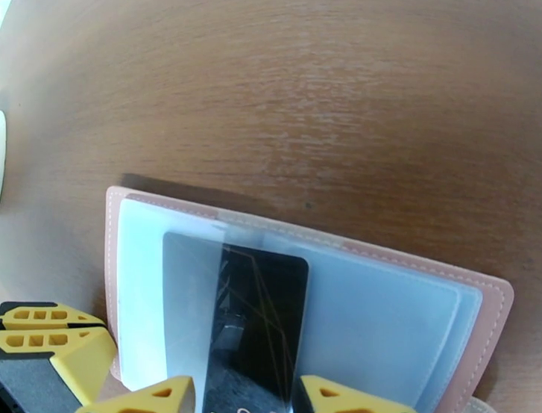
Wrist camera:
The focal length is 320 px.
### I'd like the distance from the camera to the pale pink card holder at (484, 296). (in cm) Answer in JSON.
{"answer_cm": 7.6}

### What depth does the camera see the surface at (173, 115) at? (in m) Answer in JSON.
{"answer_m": 0.119}

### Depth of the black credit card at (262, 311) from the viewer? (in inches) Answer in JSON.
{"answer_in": 3.8}

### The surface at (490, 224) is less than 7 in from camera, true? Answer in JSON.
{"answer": true}

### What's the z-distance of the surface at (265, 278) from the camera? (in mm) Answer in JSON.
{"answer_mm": 96}

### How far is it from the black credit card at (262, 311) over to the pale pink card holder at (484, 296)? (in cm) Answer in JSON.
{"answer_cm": 7.3}

